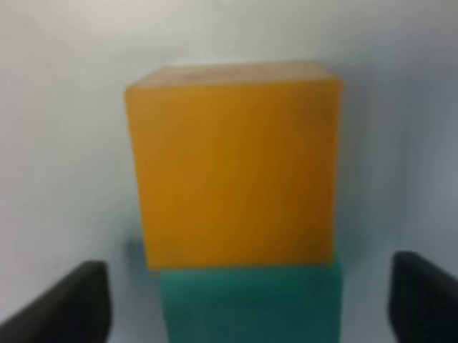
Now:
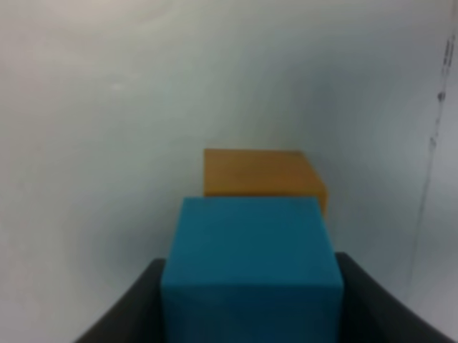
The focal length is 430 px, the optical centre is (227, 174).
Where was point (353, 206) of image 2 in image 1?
[411, 137]
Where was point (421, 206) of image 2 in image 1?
out of view
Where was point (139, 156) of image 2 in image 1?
[94, 81]
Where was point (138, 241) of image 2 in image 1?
[108, 203]
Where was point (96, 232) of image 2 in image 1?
[49, 193]
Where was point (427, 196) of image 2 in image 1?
out of view
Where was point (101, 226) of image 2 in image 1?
[55, 184]
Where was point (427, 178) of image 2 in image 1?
out of view
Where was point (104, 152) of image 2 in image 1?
[46, 78]
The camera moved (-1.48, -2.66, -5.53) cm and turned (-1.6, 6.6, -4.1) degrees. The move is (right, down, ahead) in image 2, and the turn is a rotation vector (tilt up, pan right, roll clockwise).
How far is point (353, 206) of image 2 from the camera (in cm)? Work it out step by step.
Match in image 1: (411, 137)
Lens distortion: small
With the camera's turn undone = (411, 137) rotated by (1.6, -6.6, 4.1) degrees = (358, 138)
Disparity in y = 138 - 206 = -68 px
Pixels from centre = 138 - 174 = -36 px
Depth = (focal length · move down - pixels from centre · move ahead) / disparity = (430 · (-2.66) - (-36) · (-5.53)) / (-68) = (-1143.8 - 199.08) / (-68) = -1342.88 / (-68) = 19.7 cm
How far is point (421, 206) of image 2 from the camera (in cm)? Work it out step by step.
Match in image 1: out of view, so can't triangulate
Depth ≈ 20.1 cm
